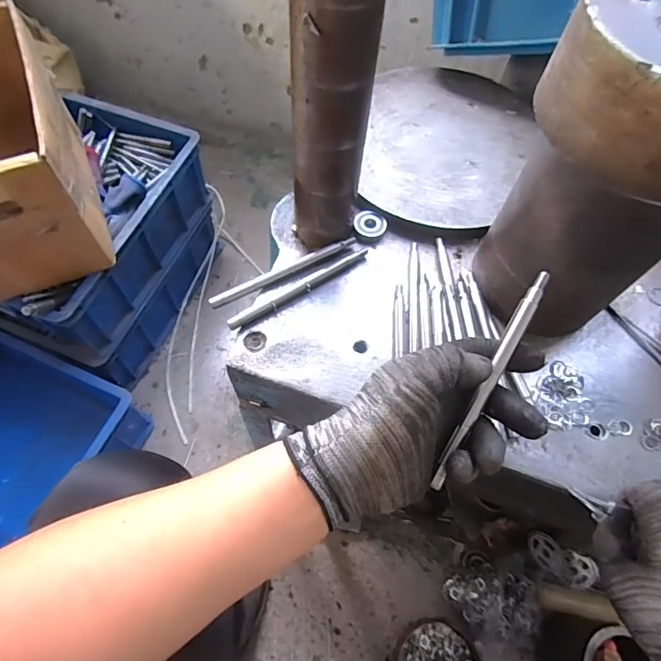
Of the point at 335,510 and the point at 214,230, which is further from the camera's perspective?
the point at 214,230

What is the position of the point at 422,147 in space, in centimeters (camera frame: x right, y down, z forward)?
(10.7, -21.5, 54.9)

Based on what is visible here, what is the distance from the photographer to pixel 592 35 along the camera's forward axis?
0.269 meters

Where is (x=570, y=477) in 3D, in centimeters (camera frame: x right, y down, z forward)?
(20.4, 12.5, 39.7)

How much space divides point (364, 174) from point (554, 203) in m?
0.232

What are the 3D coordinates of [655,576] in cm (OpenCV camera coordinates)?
(22.2, 16.8, 31.8)

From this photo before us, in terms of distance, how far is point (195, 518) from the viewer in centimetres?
26.4

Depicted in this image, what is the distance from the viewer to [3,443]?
2.648 ft

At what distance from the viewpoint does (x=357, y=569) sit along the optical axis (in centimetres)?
74.6

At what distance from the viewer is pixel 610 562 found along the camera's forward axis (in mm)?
355

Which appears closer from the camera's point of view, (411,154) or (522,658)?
(411,154)

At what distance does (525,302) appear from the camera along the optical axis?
0.321m

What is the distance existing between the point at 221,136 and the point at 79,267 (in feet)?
2.299

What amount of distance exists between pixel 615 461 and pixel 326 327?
11.16 inches

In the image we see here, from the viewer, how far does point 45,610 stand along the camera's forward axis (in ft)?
0.763

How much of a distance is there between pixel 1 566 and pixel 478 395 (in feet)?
1.013

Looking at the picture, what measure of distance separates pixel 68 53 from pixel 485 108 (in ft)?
3.193

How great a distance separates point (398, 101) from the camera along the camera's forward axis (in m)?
0.590

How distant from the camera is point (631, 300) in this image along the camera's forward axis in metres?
0.487

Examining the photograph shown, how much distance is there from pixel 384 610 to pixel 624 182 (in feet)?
2.270

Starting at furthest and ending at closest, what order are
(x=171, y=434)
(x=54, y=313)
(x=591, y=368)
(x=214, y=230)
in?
(x=214, y=230) > (x=171, y=434) > (x=54, y=313) > (x=591, y=368)

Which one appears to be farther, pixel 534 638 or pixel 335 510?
pixel 534 638

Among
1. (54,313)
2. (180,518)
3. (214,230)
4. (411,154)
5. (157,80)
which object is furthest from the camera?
(157,80)
